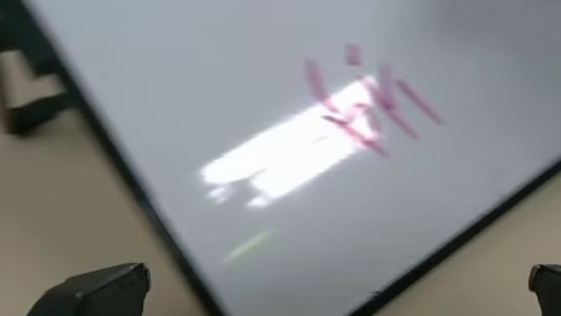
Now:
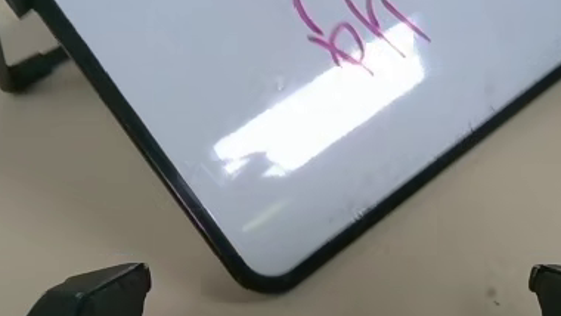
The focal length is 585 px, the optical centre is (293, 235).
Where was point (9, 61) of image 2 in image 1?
[15, 103]
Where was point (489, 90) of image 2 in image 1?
[497, 178]
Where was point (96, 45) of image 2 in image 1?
[110, 112]
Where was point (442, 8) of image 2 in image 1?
[455, 93]
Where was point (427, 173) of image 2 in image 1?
[433, 259]
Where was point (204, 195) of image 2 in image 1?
[208, 272]
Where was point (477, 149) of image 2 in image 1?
[483, 236]
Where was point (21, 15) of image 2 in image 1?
[40, 75]
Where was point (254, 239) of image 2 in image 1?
out of view
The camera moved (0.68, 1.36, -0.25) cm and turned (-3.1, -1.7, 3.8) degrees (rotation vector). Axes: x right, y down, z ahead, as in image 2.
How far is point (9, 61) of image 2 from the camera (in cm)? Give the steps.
Same point in image 1: (15, 103)
Lens distortion: small
Corrected for the turn = (15, 103) rotated by (3.1, 1.7, -3.8) degrees = (23, 90)
Parallax in y = 90 - 61 = 29 px
Pixels from centre = 90 - 235 = -145 px
Depth = (focal length * move down - pixels from centre * move ahead) / parallax = (585 * 1.36 - (-145) * (-0.25)) / 29 = (795.6 - 36.25) / 29 = 759.35 / 29 = 26.2 cm
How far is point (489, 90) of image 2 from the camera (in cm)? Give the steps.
Same point in image 1: (497, 178)
Lens distortion: small
Corrected for the turn = (497, 178) rotated by (3.1, 1.7, -3.8) degrees = (513, 131)
Parallax in y = 131 - 90 = 41 px
Pixels from centre = 131 - 235 = -104 px
Depth = (focal length * move down - pixels from centre * move ahead) / parallax = (585 * 1.36 - (-104) * (-0.25)) / 41 = (795.6 - 26) / 41 = 769.6 / 41 = 18.8 cm
